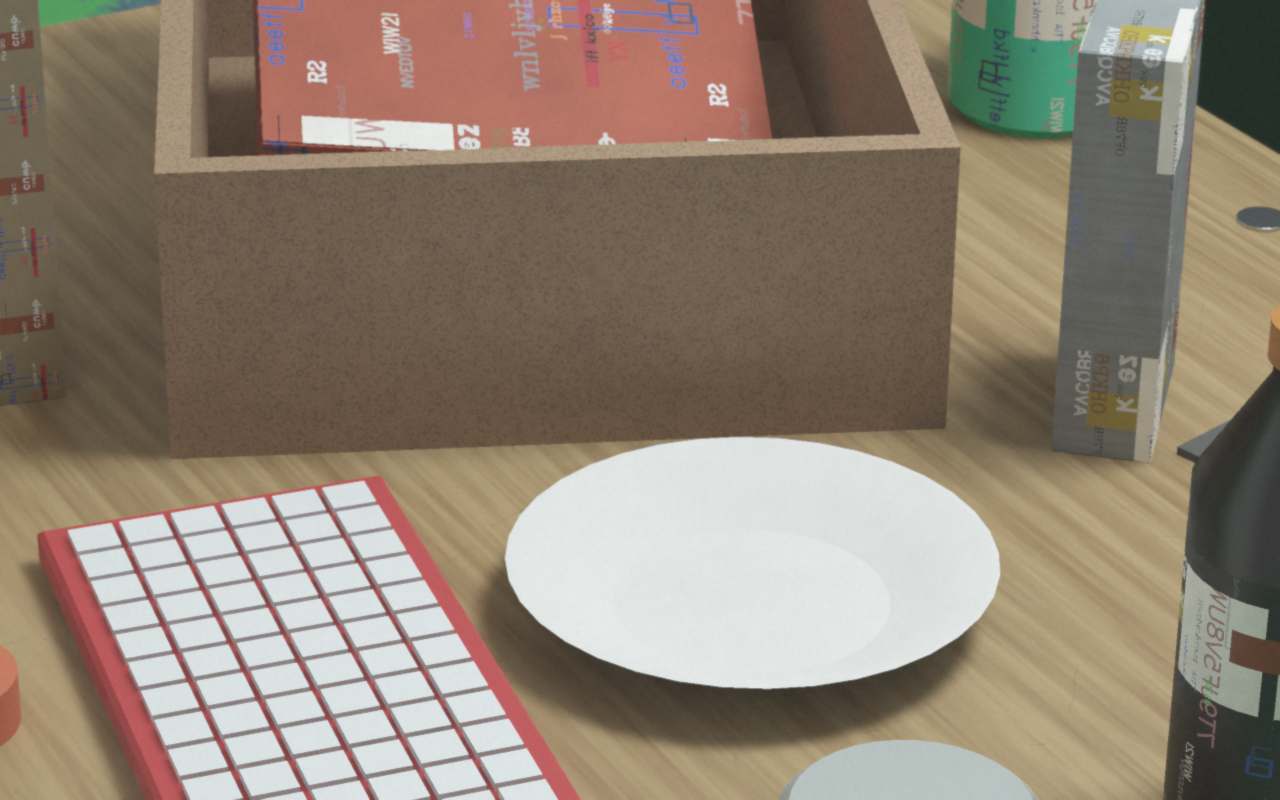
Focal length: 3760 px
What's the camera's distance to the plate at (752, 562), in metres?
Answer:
About 1.37 metres.
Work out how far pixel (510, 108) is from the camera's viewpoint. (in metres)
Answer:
About 1.62 metres.
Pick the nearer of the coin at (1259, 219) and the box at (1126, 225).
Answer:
The box.
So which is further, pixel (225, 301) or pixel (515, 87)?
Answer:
Pixel (515, 87).
